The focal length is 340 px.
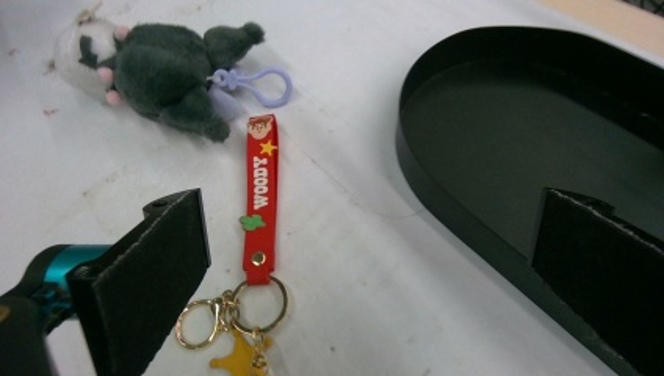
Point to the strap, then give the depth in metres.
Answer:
(259, 204), 0.196 metres

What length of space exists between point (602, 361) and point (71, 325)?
0.844 feet

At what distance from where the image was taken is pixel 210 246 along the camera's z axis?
0.633 feet

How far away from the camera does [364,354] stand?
0.16 meters

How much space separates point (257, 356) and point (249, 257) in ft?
0.16

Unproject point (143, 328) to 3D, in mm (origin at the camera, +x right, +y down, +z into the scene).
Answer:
(-36, 27, 64)

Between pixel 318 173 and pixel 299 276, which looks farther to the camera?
pixel 318 173

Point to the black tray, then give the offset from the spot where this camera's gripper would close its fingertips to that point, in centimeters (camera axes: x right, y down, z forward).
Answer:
(500, 157), offset (9.5, -2.5, 9.7)

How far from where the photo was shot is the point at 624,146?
20.7cm

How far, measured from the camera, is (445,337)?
16.2cm

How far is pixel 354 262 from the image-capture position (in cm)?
18.3

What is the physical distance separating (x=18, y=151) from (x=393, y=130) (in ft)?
0.86

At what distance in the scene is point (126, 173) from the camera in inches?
8.77

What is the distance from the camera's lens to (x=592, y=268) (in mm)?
76

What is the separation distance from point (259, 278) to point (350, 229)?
0.06 metres

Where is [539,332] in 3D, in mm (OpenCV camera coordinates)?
(99, 69, 160)

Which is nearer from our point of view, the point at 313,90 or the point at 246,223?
the point at 246,223

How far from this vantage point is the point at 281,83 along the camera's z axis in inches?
10.08
